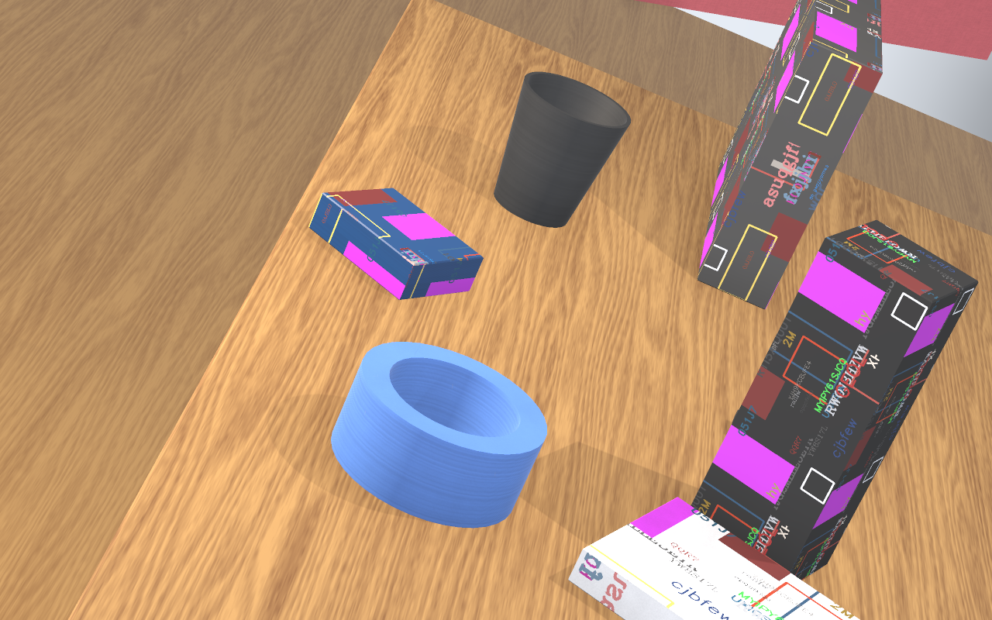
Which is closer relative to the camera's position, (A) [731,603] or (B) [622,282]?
(A) [731,603]

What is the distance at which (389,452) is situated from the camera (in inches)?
47.19

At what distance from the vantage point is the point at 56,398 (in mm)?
3029

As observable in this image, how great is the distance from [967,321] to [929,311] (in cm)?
61.7

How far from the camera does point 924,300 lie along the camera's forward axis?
3.957 feet

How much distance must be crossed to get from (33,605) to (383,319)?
133.7cm

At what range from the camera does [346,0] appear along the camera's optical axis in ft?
16.225

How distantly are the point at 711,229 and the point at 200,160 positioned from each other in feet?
7.502

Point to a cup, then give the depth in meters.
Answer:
(556,147), 1.601 meters

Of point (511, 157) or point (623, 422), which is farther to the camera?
point (511, 157)

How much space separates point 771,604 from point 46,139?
2.689 meters

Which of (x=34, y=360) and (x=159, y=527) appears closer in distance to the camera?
(x=159, y=527)

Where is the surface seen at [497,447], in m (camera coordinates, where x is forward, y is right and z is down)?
(1.203, 0.001, 0.072)

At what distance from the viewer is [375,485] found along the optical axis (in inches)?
47.51

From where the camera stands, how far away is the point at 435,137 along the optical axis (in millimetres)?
1709

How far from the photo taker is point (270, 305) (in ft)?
4.453

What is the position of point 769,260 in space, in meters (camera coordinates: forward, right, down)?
(1.646, 0.197, -0.035)

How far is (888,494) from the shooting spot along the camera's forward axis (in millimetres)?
1463
